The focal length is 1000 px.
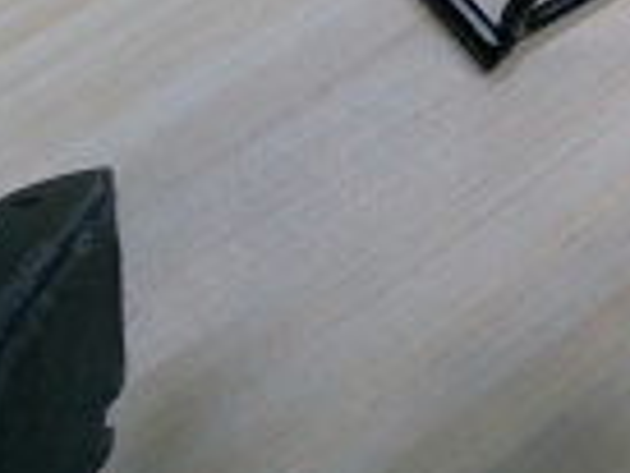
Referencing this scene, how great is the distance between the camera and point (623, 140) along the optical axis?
0.138 meters

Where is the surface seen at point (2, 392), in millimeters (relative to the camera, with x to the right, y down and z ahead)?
(-21, 10, 69)

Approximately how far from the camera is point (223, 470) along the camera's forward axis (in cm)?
11.9

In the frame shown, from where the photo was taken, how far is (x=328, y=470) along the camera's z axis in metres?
0.120

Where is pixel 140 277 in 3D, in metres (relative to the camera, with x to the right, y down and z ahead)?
(-0.022, 0.005, 0.128)

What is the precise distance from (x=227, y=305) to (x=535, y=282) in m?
0.040

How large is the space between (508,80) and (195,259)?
2.01 inches

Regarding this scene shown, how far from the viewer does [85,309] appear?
0.281 ft

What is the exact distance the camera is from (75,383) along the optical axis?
0.084 metres

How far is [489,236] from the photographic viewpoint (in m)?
0.132

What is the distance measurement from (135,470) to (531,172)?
64 mm

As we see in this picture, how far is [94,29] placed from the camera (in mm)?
141

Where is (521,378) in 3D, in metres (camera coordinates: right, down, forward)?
(0.026, 0.018, 0.124)

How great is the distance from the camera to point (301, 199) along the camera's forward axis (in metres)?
0.133

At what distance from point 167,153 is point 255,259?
0.019m

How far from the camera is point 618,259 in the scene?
5.15 inches

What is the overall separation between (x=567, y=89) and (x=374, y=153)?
0.030 meters
